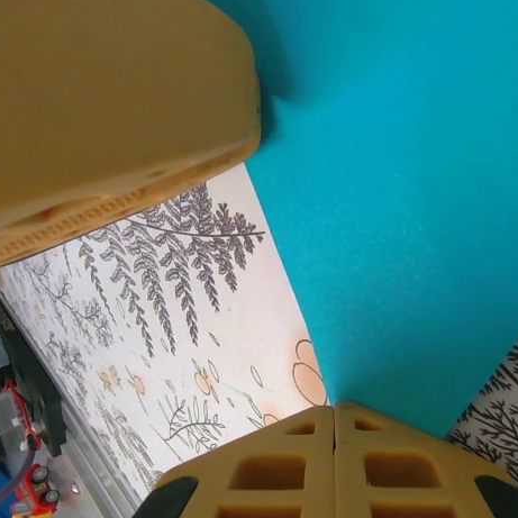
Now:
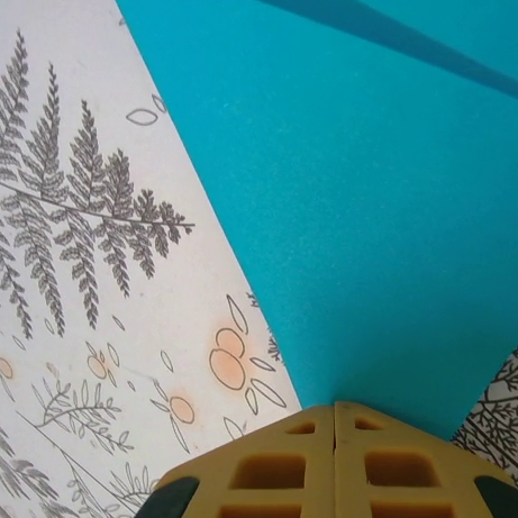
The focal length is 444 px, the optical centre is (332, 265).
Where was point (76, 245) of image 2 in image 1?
[175, 265]
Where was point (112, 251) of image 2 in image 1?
[202, 267]
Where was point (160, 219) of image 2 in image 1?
[235, 231]
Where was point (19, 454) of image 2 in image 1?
[156, 465]
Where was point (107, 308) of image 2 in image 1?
[204, 325]
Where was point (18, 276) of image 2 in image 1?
[139, 300]
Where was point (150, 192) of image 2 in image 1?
[225, 205]
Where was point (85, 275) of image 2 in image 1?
[185, 294]
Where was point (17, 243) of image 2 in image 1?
[135, 269]
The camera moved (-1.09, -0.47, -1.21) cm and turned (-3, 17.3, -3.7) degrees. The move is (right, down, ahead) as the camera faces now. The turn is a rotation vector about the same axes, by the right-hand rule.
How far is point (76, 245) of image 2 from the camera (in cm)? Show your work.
Match in image 1: (175, 265)
Lens distortion: small
With the camera's turn undone = (175, 265) rotated by (3, -17.3, 3.7) degrees = (1, 223)
Shift in x = 1 - 76 = -75 px
Pixels from centre = 1 - 332 = -331 px
Depth = (focal length * move right - pixels from centre * move ahead) / shift = (444 * (-1.09) - (-331) * (-1.21)) / (-75) = (-483.96 - 400.51) / (-75) = -884.47 / (-75) = 11.8 cm
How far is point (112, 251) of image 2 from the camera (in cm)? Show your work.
Match in image 1: (202, 267)
Lens distortion: small
With the camera's turn undone = (202, 267) rotated by (3, -17.3, 3.7) degrees = (37, 228)
Shift in x = 37 - 112 = -75 px
Pixels from centre = 37 - 332 = -295 px
Depth = (focal length * move right - pixels from centre * move ahead) / shift = (444 * (-1.09) - (-295) * (-1.21)) / (-75) = (-483.96 - 356.95) / (-75) = -840.91 / (-75) = 11.2 cm
